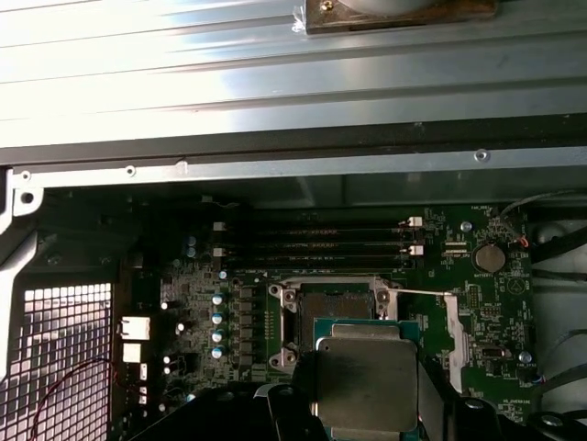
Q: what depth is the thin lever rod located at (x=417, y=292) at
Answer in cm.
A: Its depth is about 26.9 cm.
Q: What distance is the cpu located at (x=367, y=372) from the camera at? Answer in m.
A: Its depth is about 0.145 m.
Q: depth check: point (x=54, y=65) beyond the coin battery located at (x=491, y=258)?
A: yes
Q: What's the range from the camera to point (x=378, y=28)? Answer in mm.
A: Roughly 313 mm.
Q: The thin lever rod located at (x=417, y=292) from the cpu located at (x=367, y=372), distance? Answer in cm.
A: About 14.0 cm.
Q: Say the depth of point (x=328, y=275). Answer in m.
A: Somewhere near 0.279 m.
